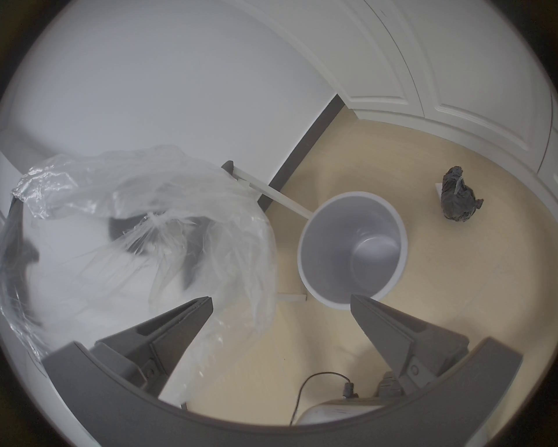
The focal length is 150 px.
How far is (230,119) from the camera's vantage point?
2.116 feet

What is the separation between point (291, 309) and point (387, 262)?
426 mm

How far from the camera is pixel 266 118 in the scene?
69.4 centimetres

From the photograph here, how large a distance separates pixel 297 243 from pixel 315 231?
1.119 ft

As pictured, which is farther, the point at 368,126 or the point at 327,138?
the point at 327,138

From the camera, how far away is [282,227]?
32.91 inches

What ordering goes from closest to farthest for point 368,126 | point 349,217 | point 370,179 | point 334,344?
point 349,217 < point 334,344 < point 370,179 < point 368,126

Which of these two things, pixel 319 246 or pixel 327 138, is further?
pixel 327 138

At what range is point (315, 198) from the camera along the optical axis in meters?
0.709

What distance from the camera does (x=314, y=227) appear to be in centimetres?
36.1

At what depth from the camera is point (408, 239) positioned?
348 millimetres

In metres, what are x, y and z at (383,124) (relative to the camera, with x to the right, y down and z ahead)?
(0.474, -0.450, 0.509)

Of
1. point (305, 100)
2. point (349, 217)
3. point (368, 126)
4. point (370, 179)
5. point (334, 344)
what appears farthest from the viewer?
point (305, 100)

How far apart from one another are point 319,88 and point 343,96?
241mm

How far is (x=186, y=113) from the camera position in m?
0.552

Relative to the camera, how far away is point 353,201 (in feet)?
0.986

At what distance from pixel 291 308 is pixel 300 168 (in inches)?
30.30

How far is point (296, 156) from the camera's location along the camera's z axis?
871 mm

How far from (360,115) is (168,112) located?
95.2 cm

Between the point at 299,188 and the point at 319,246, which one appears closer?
the point at 319,246

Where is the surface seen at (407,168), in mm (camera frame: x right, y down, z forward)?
(443, -192, 397)

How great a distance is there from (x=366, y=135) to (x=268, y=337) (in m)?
1.072

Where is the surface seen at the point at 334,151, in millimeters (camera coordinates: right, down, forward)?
(290, -378, 706)
